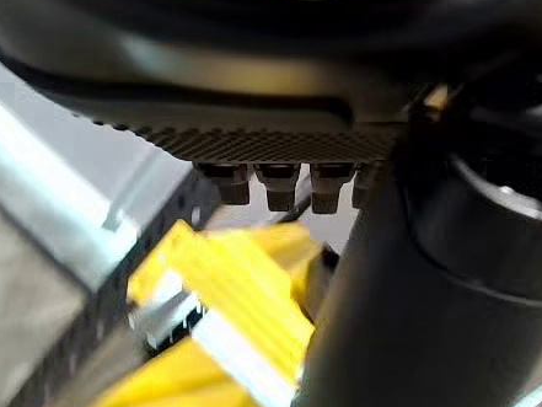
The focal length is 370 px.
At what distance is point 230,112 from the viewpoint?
61 millimetres

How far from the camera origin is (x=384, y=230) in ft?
0.208

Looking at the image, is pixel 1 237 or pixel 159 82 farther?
pixel 1 237

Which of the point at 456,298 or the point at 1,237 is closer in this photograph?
the point at 456,298

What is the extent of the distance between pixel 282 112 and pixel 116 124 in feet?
0.101

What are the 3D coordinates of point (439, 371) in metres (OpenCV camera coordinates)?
(0.029, 0.029, 0.060)

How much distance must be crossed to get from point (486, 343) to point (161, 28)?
66 millimetres

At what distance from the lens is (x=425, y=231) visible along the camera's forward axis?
2.23 inches

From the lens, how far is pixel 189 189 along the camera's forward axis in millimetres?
390

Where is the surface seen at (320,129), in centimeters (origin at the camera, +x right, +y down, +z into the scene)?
(0.8, -1.2, 6.3)

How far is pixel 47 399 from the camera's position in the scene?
434mm

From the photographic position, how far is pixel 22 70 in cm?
6.1

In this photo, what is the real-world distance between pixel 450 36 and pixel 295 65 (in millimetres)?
20

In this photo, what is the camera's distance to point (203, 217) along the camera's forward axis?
0.388 metres

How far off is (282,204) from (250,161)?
0.047 m

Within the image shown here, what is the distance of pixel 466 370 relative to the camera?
0.058 meters

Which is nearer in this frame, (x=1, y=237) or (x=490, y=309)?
(x=490, y=309)

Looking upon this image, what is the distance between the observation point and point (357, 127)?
62 mm

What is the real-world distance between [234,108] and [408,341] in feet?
0.160

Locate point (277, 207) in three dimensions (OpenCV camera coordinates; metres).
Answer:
(0.002, 0.001, 0.139)
